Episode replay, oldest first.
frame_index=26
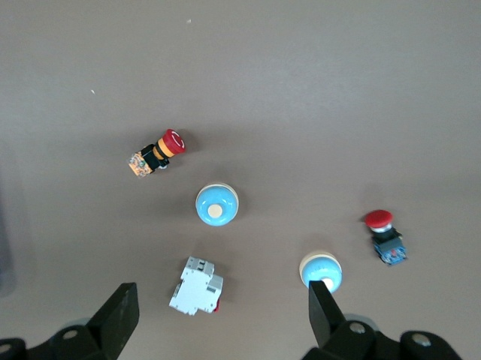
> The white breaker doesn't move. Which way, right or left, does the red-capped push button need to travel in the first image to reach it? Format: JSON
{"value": "left"}
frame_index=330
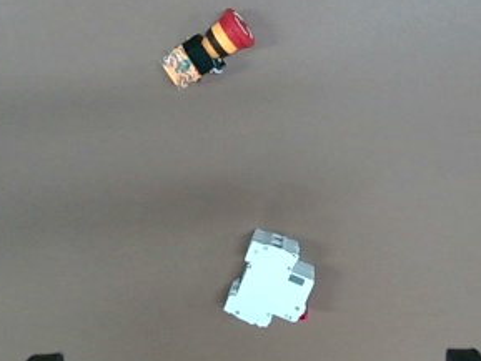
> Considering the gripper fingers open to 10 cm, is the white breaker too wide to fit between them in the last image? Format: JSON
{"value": false}
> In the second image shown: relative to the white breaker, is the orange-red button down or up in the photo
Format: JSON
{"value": "up"}
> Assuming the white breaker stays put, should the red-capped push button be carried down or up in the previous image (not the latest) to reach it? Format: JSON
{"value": "down"}
